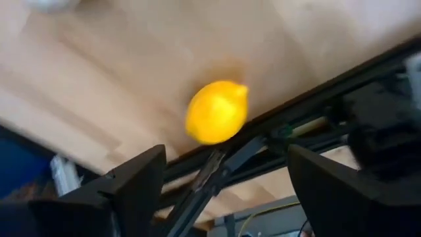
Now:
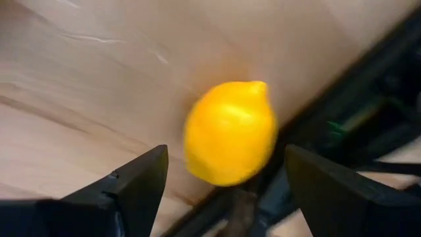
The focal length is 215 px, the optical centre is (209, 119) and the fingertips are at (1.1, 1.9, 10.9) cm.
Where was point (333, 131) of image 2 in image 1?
[286, 130]
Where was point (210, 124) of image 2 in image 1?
[208, 104]
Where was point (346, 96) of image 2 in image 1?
[299, 109]
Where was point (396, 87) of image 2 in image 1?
[328, 112]
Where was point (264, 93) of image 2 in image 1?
[245, 94]
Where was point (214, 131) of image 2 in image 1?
[209, 110]
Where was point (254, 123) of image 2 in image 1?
[233, 112]
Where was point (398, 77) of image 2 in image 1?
[332, 107]
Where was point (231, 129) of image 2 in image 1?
[219, 113]
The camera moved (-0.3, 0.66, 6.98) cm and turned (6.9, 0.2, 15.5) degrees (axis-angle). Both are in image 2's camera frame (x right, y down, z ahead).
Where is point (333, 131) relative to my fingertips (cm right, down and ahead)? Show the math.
Same point in image 1: (286, 130)
Lens distortion: small
Without the rotation = (286, 130) rotated by (-6.9, -0.2, -15.5) degrees = (289, 135)
Parallax in x = 289 − 333 = -44 px
Pixels from centre = 289 − 209 = 80 px
Depth = (focal length × move right − pixels from centre × move ahead) ÷ parallax = (215 × (-0.3) − 80 × 6.98) ÷ (-44) = (-64.5 − 558.4) ÷ (-44) = -622.9 ÷ (-44) = 14.2 cm
Right of the camera = (x − centre x) × depth ÷ focal length = (333 − 209) × 14.2 ÷ 215 = 8.2 cm
Down from the camera = (y − centre y) × depth ÷ focal length = (131 − 119) × 14.2 ÷ 215 = 0.8 cm
From the fingertips = (right, down, depth) − fingertips = (8.2, 0.8, 14.2) − (1.1, 1.9, 10.9) = (7.1, -1.1, 3.3) cm
Between the fingers? no
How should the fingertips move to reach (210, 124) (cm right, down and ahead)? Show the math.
Same point in image 1: (208, 104)
Lens distortion: small
Without the rotation = (208, 104) rotated by (-6.9, -0.2, -15.5) degrees = (207, 131)
Parallax in y = 131 − 124 = 7 px, too small to triangulate
Depth ≈ 11.4 cm
Right of the camera = (x − centre x) × depth ÷ focal length = (210 − 209) × 11.4 ÷ 215 = 0.1 cm
Down from the camera = (y − centre y) × depth ÷ focal length = (124 − 119) × 11.4 ÷ 215 = 0.3 cm
From the fingertips = (right, down, depth) − fingertips = (0.1, 0.3, 11.4) − (1.1, 1.9, 10.9) = (-1.0, -1.6, 0.5) cm
Between the fingers? maybe
